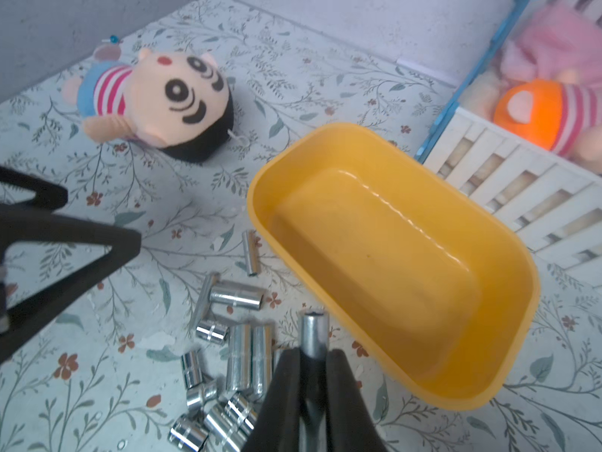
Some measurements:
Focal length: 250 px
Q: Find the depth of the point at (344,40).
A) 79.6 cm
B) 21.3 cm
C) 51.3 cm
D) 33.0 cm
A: C
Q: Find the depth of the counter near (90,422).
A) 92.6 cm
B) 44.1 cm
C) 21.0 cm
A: C
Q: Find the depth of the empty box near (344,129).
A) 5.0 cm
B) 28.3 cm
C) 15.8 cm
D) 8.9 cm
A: B
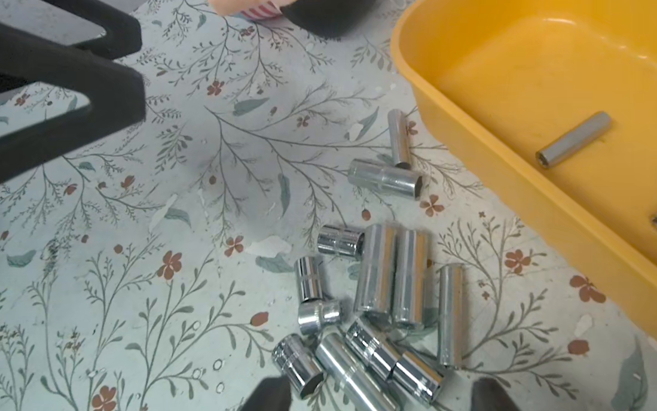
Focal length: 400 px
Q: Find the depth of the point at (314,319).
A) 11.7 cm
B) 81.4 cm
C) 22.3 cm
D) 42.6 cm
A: C
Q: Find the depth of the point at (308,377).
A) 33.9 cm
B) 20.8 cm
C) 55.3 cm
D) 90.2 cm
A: B
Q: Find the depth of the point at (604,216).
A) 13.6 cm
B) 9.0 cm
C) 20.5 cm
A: C
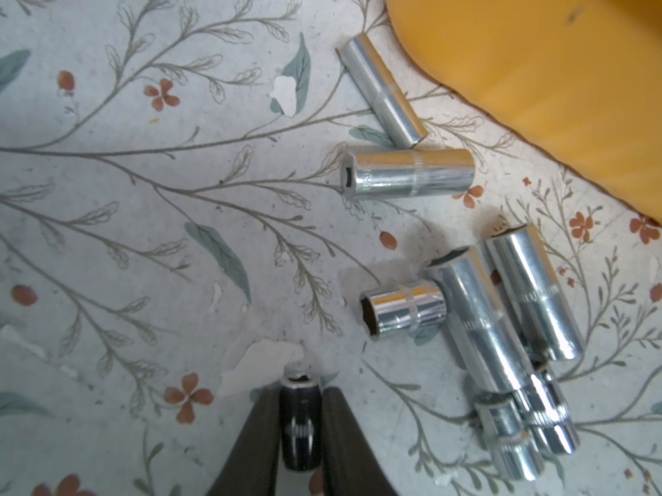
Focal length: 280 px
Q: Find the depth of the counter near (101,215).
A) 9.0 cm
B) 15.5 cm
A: A
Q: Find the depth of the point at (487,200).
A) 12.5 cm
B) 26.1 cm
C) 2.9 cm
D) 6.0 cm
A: A
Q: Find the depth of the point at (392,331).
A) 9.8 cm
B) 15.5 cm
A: A
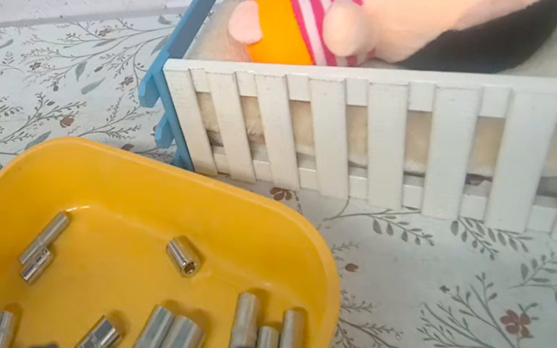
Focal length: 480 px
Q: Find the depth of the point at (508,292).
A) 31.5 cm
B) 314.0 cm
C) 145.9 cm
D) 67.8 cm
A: A
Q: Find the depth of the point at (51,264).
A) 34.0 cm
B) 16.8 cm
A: A
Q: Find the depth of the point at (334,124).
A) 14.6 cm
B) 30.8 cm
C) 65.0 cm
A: B
